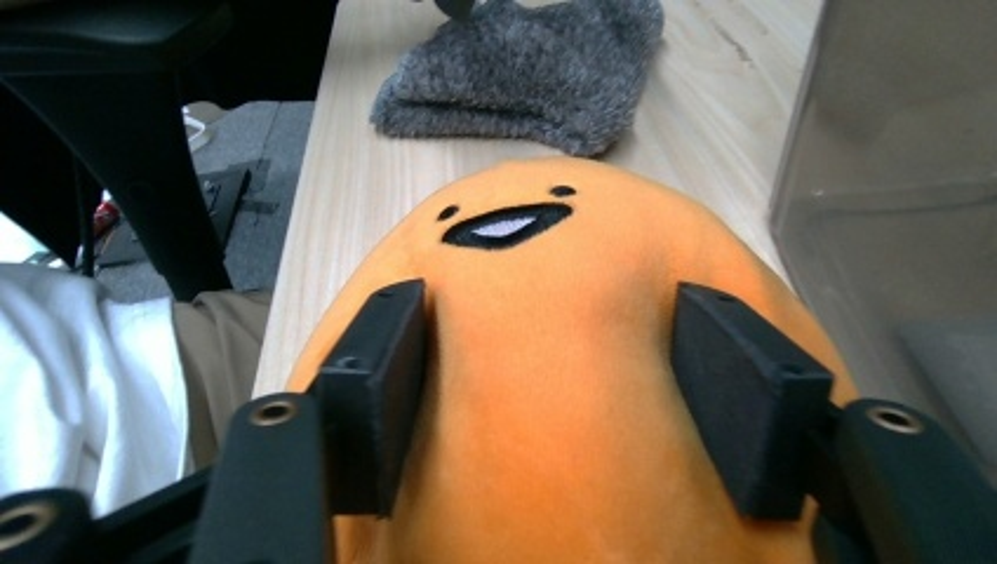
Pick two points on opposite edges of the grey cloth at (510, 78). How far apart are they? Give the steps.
True span: about 13.9 cm
Edges: (389, 78), (645, 78)
Apparent span = 645 - 389 = 256 px
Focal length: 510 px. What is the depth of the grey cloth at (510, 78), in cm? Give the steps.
Depth = focal length * true span / apparent span = 510 * 13.9 / 256 = 27.7 cm
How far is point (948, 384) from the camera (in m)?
0.123
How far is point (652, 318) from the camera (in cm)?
10.3
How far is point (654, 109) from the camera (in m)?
0.279
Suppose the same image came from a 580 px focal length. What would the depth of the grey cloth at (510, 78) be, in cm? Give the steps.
Depth = focal length * true span / apparent span = 580 * 13.9 / 256 = 31.5 cm
